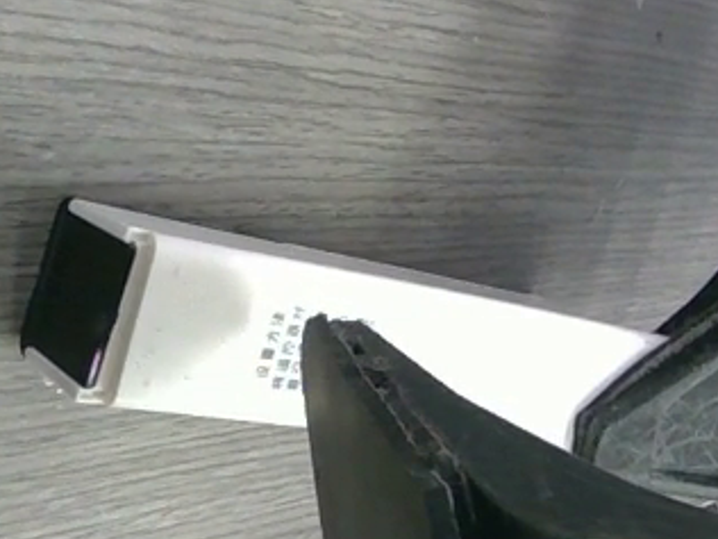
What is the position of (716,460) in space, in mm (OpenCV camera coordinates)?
(68, 37, 209)

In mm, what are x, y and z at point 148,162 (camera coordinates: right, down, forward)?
(-38, -19, 171)

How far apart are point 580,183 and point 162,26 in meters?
0.144

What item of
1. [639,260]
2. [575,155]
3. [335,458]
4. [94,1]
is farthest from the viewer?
[639,260]

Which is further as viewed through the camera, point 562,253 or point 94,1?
point 562,253

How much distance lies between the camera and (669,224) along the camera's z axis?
1.037ft

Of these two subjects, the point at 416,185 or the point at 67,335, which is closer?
the point at 67,335

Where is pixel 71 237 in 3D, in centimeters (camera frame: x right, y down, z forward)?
(-4.8, -0.5, 15.7)

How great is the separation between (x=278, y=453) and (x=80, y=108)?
9.8 cm

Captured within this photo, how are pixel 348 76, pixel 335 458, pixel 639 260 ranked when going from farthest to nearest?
pixel 639 260, pixel 348 76, pixel 335 458

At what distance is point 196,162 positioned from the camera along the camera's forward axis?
0.179 meters

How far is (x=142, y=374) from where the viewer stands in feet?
0.504

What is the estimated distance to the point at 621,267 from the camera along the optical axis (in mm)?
305

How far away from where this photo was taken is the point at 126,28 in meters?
0.159

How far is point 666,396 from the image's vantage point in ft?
0.662

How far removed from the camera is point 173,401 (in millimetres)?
160

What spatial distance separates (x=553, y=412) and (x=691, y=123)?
0.440 ft

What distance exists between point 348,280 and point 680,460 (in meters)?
0.079

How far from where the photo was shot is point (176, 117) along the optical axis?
0.565 feet

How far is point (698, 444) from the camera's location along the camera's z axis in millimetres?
207

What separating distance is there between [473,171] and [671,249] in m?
0.107

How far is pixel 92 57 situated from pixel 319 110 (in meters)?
0.054

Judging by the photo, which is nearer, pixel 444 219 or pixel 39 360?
pixel 39 360
